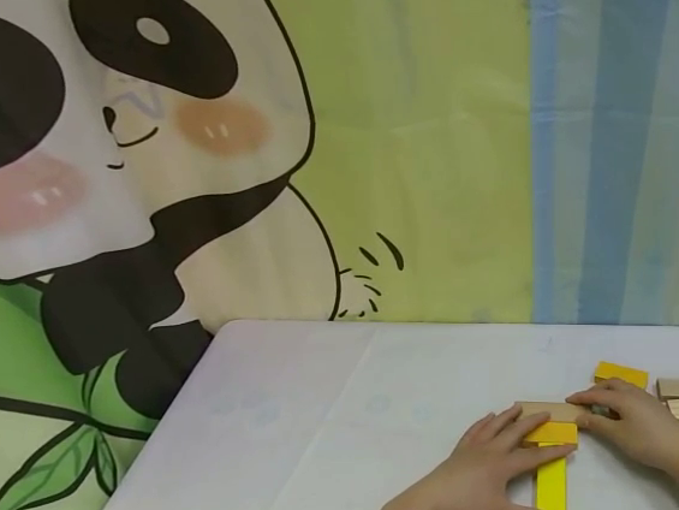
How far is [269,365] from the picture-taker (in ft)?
2.498

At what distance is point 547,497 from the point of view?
50.4cm

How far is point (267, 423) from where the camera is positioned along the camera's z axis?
0.692 m

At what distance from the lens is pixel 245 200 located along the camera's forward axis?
0.729m

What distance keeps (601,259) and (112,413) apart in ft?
1.935

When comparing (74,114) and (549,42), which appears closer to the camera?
(549,42)

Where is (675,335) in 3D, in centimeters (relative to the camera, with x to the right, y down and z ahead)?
(43.5, 11.5, 65.5)

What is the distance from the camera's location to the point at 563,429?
21.98 inches

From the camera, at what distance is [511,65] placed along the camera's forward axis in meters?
0.520

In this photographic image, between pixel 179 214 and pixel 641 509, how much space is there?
62.9cm

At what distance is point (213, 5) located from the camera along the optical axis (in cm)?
58.5

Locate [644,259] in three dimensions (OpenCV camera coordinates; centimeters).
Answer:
(35.5, 0.3, 60.5)

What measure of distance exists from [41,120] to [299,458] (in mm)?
430

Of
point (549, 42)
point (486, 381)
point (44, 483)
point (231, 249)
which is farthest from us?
point (231, 249)

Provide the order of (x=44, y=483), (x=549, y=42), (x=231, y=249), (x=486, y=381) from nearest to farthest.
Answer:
(x=549, y=42) < (x=44, y=483) < (x=486, y=381) < (x=231, y=249)

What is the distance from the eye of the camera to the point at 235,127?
666 mm

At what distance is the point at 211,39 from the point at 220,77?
0.039 metres

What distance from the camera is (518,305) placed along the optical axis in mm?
713

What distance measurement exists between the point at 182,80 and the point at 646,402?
60.4cm

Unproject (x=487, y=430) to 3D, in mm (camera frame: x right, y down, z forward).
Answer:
(154, 208, 572)

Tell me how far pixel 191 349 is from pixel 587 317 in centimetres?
52.1

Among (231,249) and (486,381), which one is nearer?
(486,381)
